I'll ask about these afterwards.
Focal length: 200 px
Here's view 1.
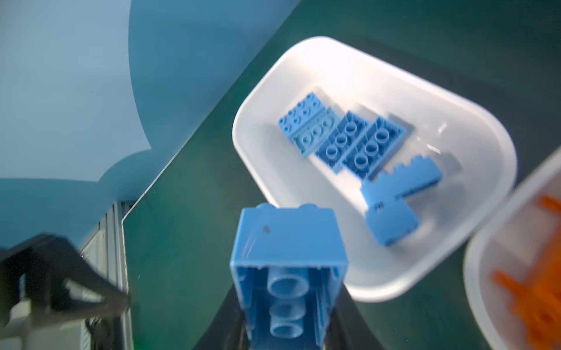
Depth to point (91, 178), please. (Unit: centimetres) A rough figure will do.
about 40 cm

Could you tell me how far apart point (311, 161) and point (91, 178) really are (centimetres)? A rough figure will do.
about 45 cm

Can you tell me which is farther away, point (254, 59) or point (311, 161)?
point (254, 59)

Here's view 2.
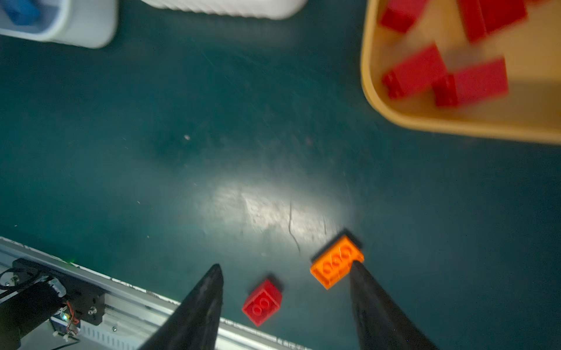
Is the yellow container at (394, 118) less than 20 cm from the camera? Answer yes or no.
yes

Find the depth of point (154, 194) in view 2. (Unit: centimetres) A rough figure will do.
about 30 cm

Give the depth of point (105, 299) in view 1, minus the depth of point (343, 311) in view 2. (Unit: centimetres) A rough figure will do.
-12 cm

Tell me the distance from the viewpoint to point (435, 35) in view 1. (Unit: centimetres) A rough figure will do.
about 24 cm

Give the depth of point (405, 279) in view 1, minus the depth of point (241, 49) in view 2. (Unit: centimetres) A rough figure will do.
-11 cm

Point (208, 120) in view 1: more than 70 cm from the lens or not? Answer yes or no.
no

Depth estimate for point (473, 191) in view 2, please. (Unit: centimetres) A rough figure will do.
about 22 cm

